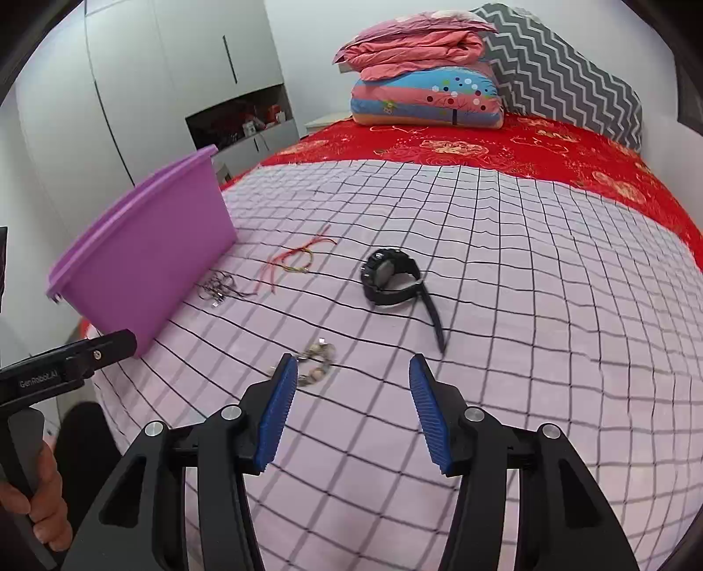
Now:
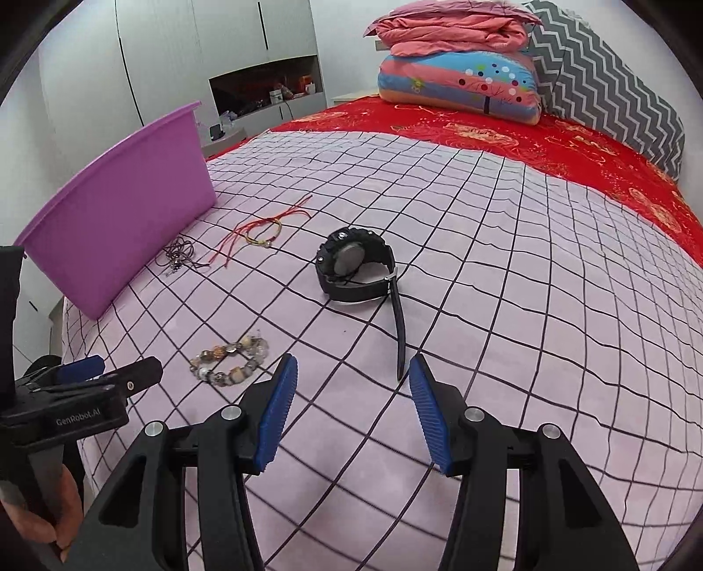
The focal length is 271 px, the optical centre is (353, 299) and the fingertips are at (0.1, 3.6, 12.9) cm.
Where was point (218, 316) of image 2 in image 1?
[281, 332]
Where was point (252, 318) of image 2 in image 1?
[313, 330]
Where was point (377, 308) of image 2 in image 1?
[412, 306]
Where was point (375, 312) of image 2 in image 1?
[412, 309]
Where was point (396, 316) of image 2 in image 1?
[429, 309]
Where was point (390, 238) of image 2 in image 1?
[409, 253]
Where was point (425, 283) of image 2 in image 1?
[442, 283]
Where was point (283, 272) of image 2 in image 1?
[328, 290]
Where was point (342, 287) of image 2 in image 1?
[384, 294]
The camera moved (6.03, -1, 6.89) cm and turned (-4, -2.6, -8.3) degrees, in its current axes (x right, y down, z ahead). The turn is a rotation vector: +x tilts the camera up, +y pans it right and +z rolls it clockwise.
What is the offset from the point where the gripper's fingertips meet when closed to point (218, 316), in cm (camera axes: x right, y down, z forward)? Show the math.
Same point in image 1: (281, 332)
Lens distortion: too large to triangulate
Estimated depth: about 24.4 cm
Right of the camera: about -13.4 cm
Down from the camera: about 1.6 cm
Offset = (right, down, depth) - fingertips = (-13.4, 1.6, 24.4) - (0.1, 3.6, 12.9) = (-13.5, -2.0, 11.5) cm
Would closing now pinch that exact spot? no
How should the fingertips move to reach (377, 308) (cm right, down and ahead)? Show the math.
Same point in image 1: (412, 306)
Lens distortion: small
Corrected for the turn = (412, 306) rotated by (4, 2.6, 8.3) degrees = (425, 297)
Shift in x = 425 - 377 = 48 px
Pixels from centre = 425 - 353 = 72 px
Depth = (focal length * move right - pixels from centre * move ahead) / shift = (271 * 6.03 - 72 * 6.89) / 48 = (1634.13 - 496.08) / 48 = 1138.05 / 48 = 23.7 cm
Right of the camera = (x - centre x) * depth / focal length = (377 - 353) * 23.7 / 271 = 2.1 cm
Down from the camera = (y - centre y) * depth / focal length = (308 - 299) * 23.7 / 271 = 0.8 cm
Offset = (right, down, depth) - fingertips = (2.1, 0.8, 23.7) - (0.1, 3.6, 12.9) = (2.0, -2.8, 10.8) cm
Would closing now pinch that exact spot? no
